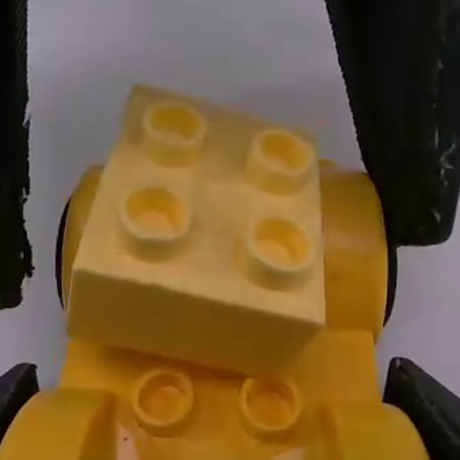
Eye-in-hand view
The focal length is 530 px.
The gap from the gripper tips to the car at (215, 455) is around 2 cm.
